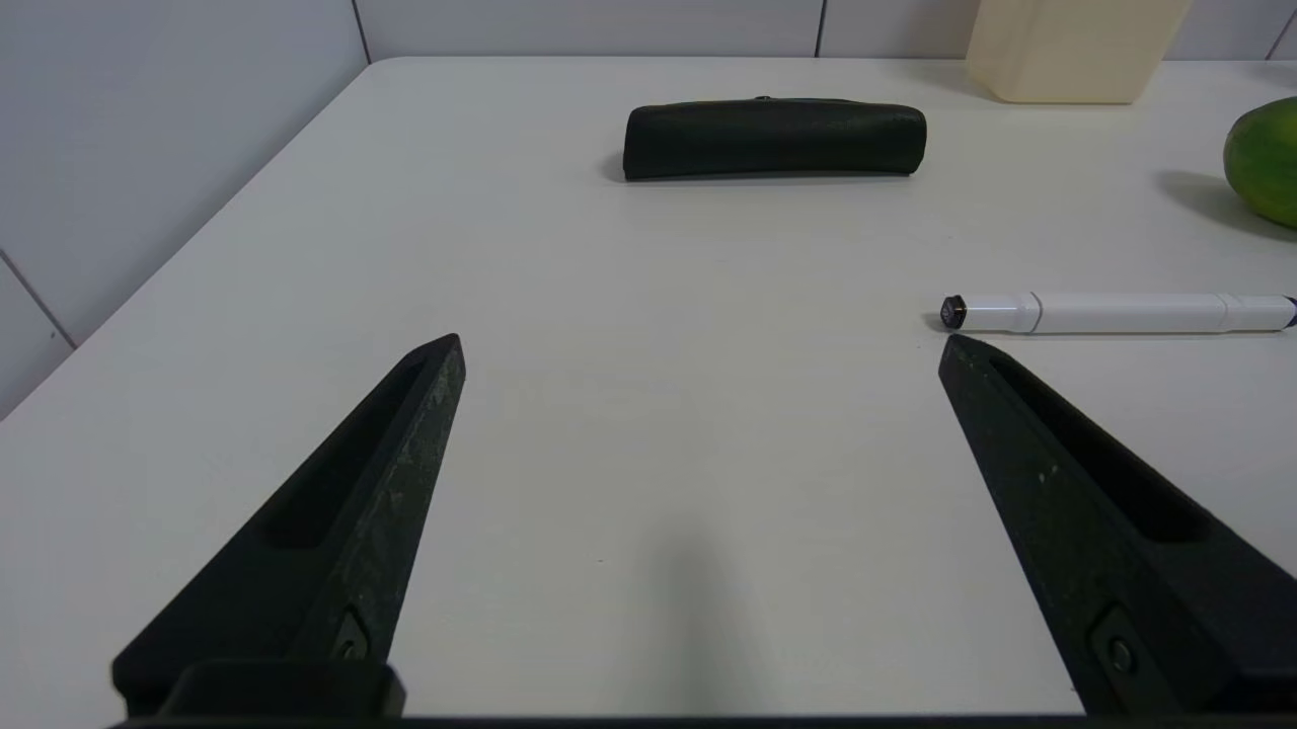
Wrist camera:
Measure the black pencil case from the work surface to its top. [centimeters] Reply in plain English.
Its top is 3.6 centimetres up.
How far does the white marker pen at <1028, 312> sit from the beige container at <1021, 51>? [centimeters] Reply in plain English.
30.0 centimetres
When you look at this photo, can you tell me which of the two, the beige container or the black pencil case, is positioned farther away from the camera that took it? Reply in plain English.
My answer is the beige container.
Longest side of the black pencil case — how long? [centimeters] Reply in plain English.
I'd guess 17.4 centimetres.
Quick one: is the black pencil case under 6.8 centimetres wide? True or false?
true
